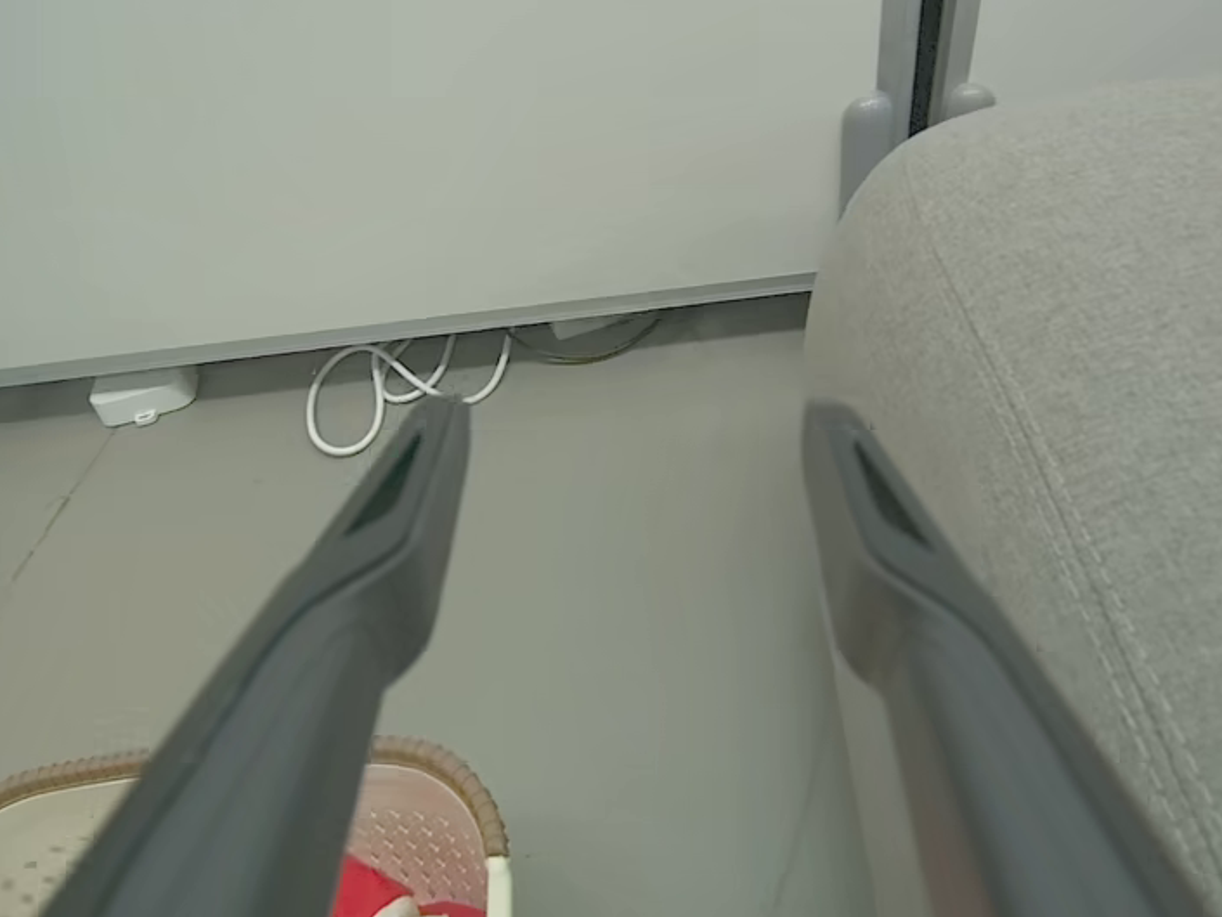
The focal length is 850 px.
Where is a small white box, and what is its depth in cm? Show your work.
Pixel: (143, 394)
Edges: (93, 405), (194, 392)
Size in pixels = √((194 - 93)² + (405 - 392)²) = 102 px
True size ≈ 9.7 cm
Distance = focal length × true size / size in pixels = 850 × 9.7 / 102 = 80.8 cm
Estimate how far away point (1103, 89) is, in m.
0.399
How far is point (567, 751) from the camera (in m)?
0.534
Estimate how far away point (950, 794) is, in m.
0.062
